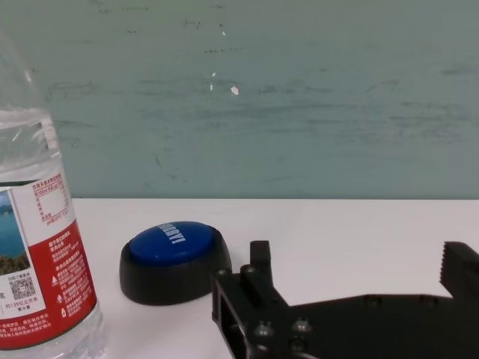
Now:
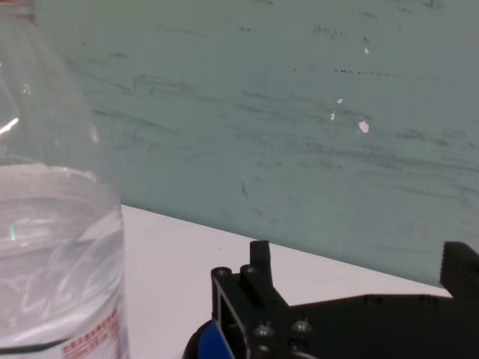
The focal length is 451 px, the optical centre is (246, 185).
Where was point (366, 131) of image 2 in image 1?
[237, 93]
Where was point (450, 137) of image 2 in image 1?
[294, 86]
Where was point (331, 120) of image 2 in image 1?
[211, 90]
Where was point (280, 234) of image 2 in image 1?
[192, 190]
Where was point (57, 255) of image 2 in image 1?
[21, 130]
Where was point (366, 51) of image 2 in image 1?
[223, 33]
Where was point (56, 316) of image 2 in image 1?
[26, 164]
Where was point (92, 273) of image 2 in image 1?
[42, 143]
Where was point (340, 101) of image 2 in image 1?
[213, 74]
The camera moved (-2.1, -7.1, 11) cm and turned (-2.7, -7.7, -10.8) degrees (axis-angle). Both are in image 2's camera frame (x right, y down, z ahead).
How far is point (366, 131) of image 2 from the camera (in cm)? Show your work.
Same point in image 1: (237, 93)
Lens distortion: small
With the camera's turn undone = (237, 93) rotated by (2.7, 7.7, 10.8) degrees = (318, 76)
Parallax in y = 76 - 131 = -55 px
Pixels from centre = 76 - 185 = -109 px
Depth = (focal length * move down - pixels from centre * move ahead) / parallax = (451 * (-7.1) - (-109) * 11) / (-55) = (-3202.1 - (-1199)) / (-55) = -2003.1 / (-55) = 36.4 cm
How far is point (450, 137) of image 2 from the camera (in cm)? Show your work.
Same point in image 1: (294, 86)
Lens distortion: small
With the camera's turn undone = (294, 86) rotated by (2.7, 7.7, 10.8) degrees = (378, 78)
Parallax in x = 378 - 450 = -72 px
Pixels from centre = 378 - 246 = 132 px
Depth = (focal length * move right - pixels from centre * move ahead) / parallax = (451 * (-2.1) - 132 * 11) / (-72) = (-947.1 - 1452) / (-72) = -2399.1 / (-72) = 33.3 cm
